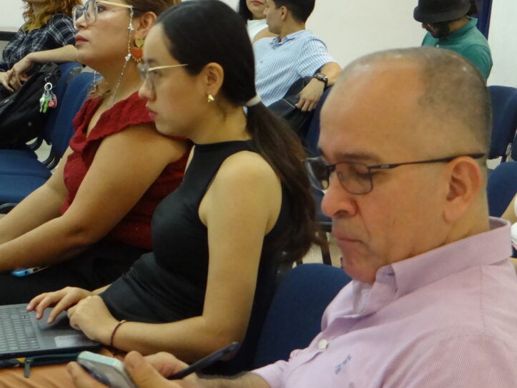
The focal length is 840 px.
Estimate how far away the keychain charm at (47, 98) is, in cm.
376.2
